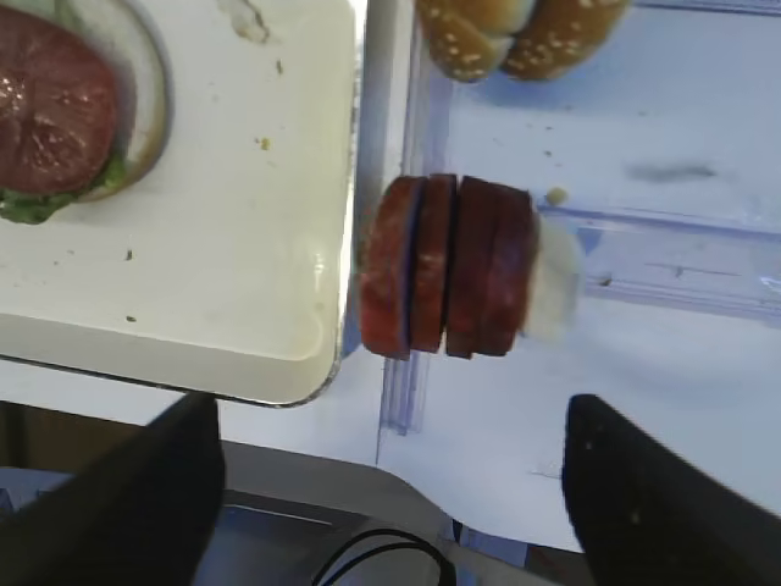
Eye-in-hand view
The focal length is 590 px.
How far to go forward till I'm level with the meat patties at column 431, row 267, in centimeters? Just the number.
7
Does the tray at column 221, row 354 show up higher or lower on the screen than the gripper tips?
higher
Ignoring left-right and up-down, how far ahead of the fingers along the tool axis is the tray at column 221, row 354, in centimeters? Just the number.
14
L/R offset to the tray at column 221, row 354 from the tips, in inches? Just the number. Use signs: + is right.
-3
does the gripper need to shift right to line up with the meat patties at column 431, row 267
yes
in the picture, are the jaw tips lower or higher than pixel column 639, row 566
higher
